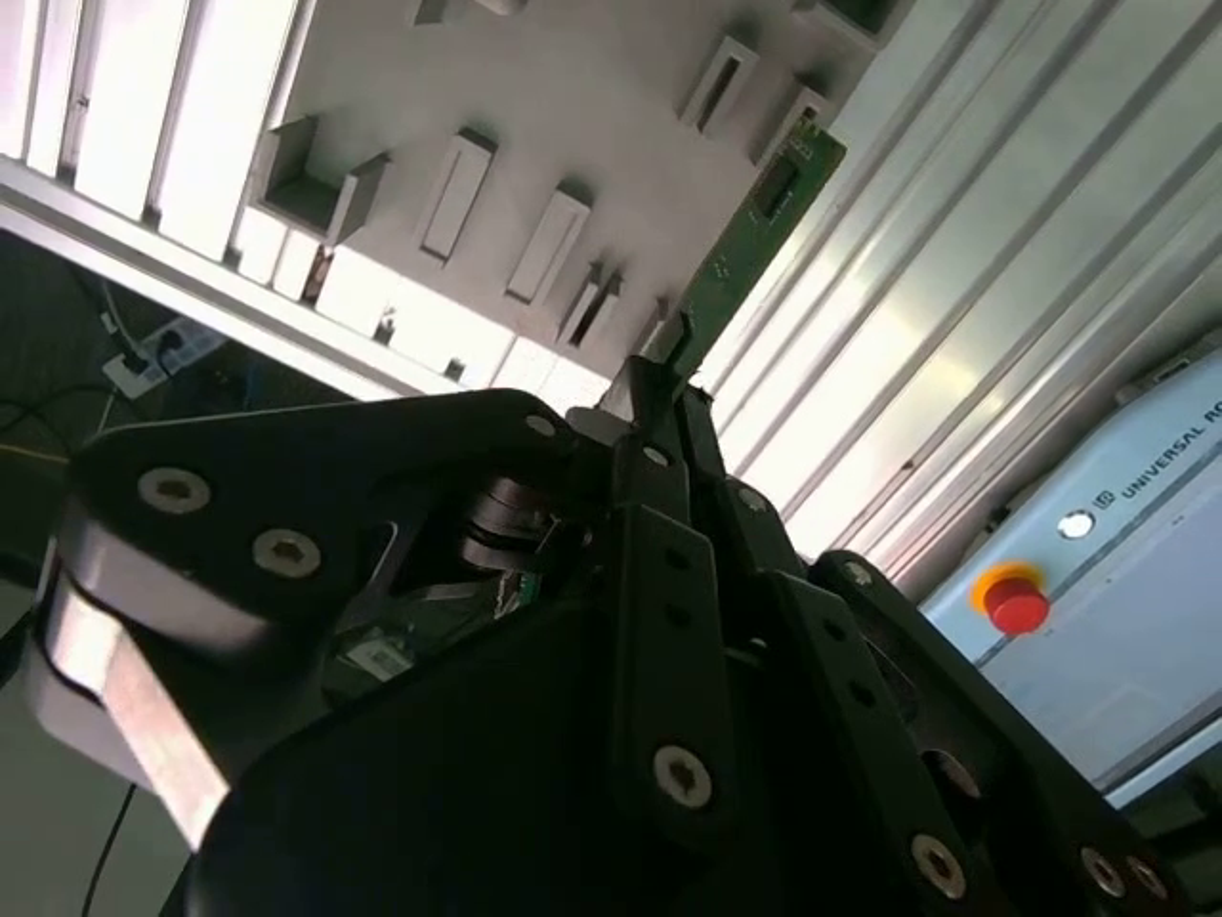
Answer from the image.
If y increases upward from the bottom of the image, is the y of the red button seen at (1016,606) minus the y of the power strip negative or positive?
1) positive 2) negative

2

If you removed whichever of the power strip or the red button seen at (1016,606) is further left in the image, which would remain?
1) the red button 2) the power strip

1

As a diptych made by cutting this image in two, which panel shows the power strip, left or right?
1) right 2) left

2

Would the red button seen at (1016,606) be in the half of this photo touching the neighbouring image if the neighbour went on the right?
1) no 2) yes

2

Turn the image a quarter turn anticlockwise: which of the power strip or the red button seen at (1016,606) is then nearer the left-hand edge?
1) the power strip 2) the red button

1

